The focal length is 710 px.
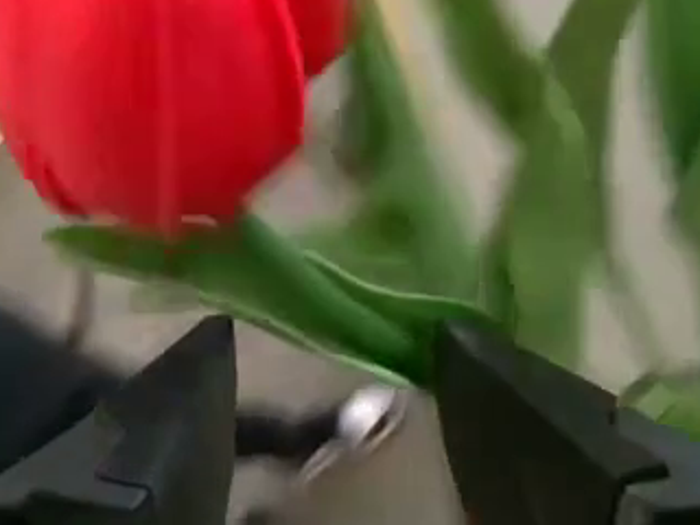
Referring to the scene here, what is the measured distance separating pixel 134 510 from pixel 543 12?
1.565 feet

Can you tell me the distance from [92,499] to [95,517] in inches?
0.43

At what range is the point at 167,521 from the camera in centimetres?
6.1

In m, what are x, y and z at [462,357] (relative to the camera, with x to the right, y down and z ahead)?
(0.014, 0.012, 0.095)

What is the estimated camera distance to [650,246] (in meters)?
0.375

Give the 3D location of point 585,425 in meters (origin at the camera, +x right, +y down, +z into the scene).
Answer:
(0.023, 0.016, 0.074)

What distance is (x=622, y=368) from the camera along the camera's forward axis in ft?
1.180

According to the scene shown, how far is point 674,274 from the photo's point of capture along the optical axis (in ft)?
1.188

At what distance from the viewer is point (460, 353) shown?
0.096 metres

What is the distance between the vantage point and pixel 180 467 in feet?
0.216

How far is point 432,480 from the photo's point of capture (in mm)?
414

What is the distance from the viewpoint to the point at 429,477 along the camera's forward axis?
0.416 m

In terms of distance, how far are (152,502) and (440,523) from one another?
1.215 feet

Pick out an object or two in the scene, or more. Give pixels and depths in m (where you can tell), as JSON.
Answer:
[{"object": "green leaf", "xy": [270, 287]}, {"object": "red tulip", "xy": [143, 16], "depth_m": 0.079}]
